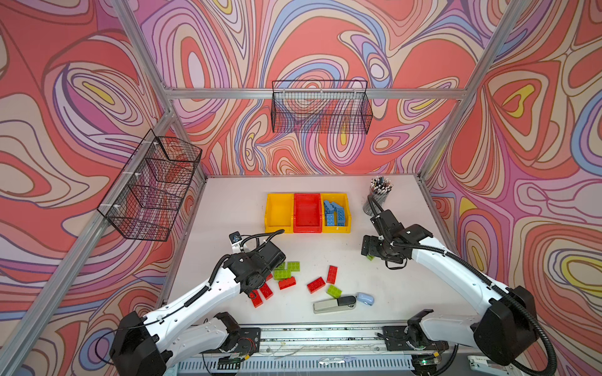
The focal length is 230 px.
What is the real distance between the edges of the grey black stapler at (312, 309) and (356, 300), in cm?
15.3
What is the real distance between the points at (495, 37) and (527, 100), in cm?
27.0
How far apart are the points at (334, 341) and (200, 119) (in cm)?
103.4
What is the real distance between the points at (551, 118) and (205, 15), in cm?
107.7
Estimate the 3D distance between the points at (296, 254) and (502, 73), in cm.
99.1
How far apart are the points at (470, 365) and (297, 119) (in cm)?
108.3
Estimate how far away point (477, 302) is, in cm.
44.2
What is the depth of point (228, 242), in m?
0.688
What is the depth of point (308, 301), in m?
0.822
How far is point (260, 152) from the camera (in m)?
1.179
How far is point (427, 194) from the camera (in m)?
1.237
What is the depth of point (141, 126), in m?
0.808
